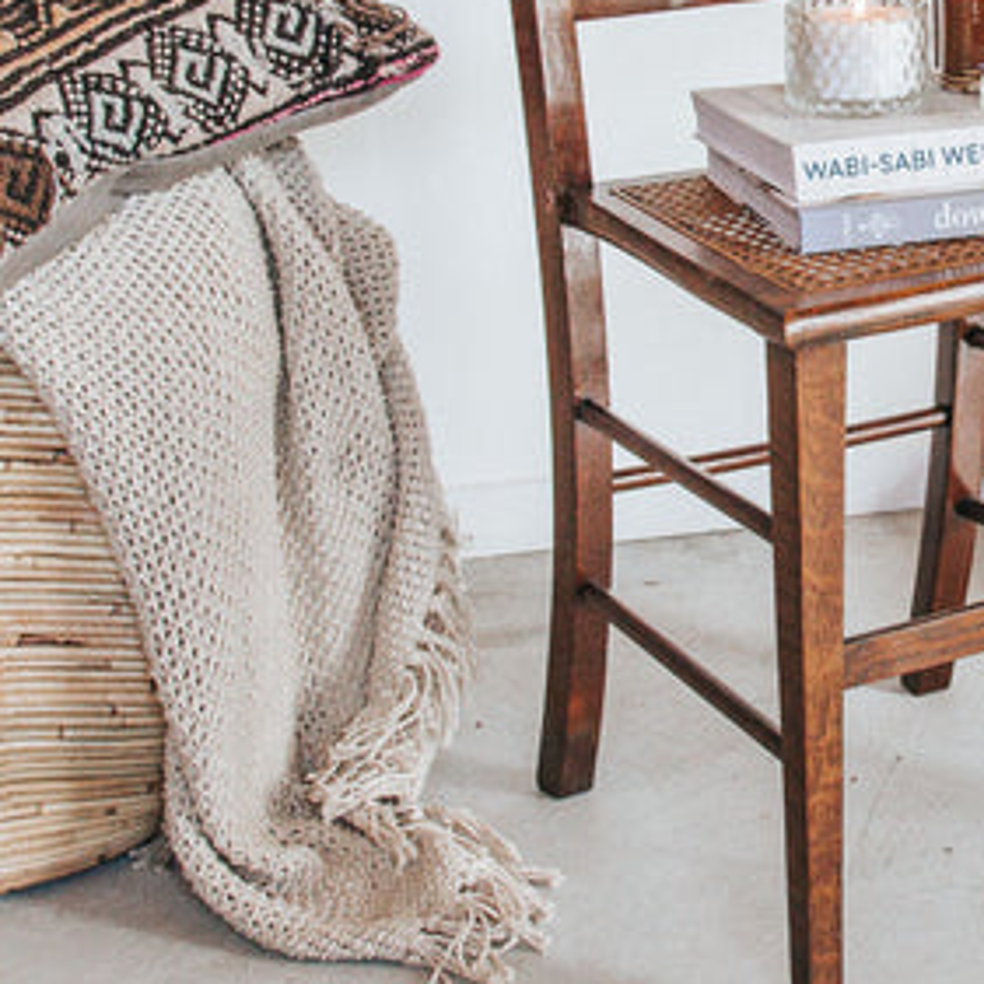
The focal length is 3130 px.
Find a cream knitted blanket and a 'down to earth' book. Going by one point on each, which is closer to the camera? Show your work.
Cream knitted blanket: pixel (281, 558), depth: about 206.3 cm
'down to earth' book: pixel (978, 204), depth: about 179.9 cm
Compare the depths: 179.9 < 206.3
Closer to the camera: 'down to earth' book
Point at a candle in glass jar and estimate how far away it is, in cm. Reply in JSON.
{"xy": [856, 54], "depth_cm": 186.3}
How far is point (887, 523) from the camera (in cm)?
257.6
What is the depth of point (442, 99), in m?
2.438
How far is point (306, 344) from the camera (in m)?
2.088
